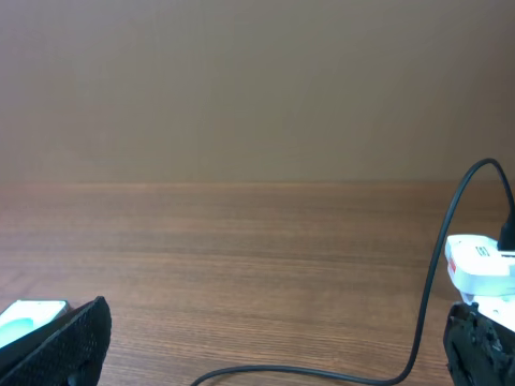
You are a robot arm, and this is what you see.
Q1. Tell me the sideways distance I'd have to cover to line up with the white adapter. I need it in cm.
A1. About 18.4 cm right.

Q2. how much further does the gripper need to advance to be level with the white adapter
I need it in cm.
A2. 17.4 cm or so.

